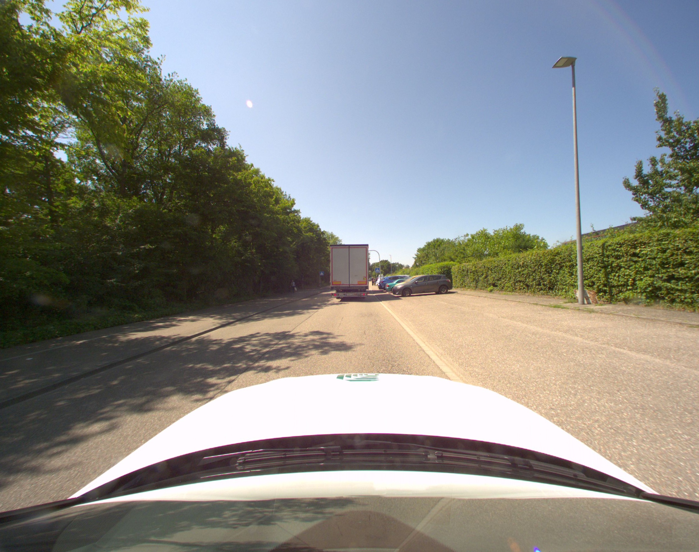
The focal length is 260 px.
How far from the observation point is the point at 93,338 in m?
7.85

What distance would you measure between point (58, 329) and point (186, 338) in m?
4.03

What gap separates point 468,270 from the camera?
20.4 m

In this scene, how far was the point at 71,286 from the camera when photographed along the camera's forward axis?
9.55 metres

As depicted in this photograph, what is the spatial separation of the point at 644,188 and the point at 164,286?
22.8 meters

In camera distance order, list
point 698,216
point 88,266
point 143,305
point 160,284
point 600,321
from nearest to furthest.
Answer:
point 600,321
point 698,216
point 88,266
point 143,305
point 160,284

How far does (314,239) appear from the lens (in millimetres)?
42354

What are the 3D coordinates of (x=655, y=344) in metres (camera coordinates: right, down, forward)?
(5.24, 1.21, 4.56)

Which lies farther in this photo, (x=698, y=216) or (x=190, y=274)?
(x=190, y=274)

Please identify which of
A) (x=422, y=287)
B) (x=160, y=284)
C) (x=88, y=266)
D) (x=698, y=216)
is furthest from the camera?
(x=422, y=287)

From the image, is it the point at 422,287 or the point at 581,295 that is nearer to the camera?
the point at 581,295

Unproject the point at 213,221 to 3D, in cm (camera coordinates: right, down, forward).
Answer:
(-866, -321, 1605)

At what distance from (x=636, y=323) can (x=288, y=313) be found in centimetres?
1213

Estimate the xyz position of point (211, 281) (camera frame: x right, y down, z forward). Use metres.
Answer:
(-10.08, 0.48, 18.47)

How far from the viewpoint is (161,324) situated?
10502mm

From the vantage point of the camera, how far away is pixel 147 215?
14.2m

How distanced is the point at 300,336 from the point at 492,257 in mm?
18157

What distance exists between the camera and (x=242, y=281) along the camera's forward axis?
25100 millimetres

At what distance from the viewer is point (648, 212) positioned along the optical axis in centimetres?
861

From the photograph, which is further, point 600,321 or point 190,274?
point 190,274

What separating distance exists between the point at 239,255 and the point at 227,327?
52.1 feet

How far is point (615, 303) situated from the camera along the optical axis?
8652mm

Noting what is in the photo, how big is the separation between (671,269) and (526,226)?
11.3m
